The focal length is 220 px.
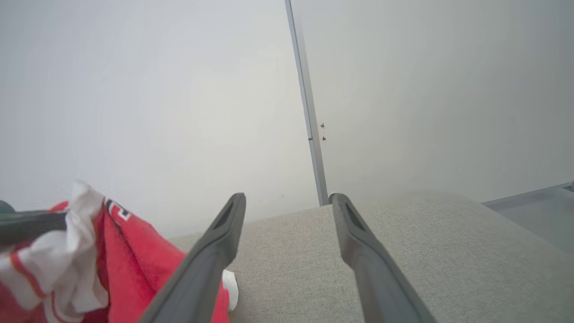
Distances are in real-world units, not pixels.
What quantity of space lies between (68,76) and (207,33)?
0.333m

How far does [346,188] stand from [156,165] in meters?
0.529

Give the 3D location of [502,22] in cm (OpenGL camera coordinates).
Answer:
(59.1, 37.9, -56.5)

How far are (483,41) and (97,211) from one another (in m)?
0.873

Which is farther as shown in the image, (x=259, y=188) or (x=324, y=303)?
(x=259, y=188)

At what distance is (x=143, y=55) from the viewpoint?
485 millimetres

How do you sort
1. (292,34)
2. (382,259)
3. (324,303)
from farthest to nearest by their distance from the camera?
(292,34), (324,303), (382,259)

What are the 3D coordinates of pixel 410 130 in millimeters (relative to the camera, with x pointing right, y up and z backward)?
(362, 88, -634)

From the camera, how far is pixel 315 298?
0.812 feet

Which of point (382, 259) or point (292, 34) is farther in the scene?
point (292, 34)

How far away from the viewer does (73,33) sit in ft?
1.506

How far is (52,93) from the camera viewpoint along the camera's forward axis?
0.489m

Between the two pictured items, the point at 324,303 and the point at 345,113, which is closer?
the point at 324,303

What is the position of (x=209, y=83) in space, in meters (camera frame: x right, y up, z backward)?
(-0.179, 0.182, -0.521)

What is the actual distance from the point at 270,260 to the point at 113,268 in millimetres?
205

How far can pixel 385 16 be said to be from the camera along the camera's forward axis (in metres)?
0.540

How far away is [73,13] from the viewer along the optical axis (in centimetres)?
44.7

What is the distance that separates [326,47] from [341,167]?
0.323 metres

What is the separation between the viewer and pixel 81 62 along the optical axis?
0.478 meters

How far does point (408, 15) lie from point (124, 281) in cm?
73.1

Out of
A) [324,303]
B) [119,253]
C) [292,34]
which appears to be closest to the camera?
[119,253]

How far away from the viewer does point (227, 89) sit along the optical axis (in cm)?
53.0

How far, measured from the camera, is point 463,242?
0.288 metres
